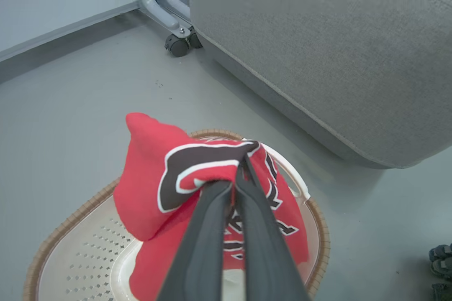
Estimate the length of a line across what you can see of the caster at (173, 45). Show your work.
Physical size ≈ 6.2 cm
Edge pixels: (165, 42), (187, 50)
Size in pixels = sqrt((187 - 165)^2 + (50 - 42)^2) = 23 px
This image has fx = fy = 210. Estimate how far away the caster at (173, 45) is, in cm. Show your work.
Depth = focal length * physical size / size in pixels = 210 * 6.2 / 23 = 56.6 cm
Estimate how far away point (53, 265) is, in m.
0.20
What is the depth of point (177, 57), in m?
0.58
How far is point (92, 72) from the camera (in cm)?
52.8
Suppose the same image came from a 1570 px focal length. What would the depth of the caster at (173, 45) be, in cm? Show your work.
Depth = focal length * physical size / size in pixels = 1570 * 6.2 / 23 = 423.2 cm
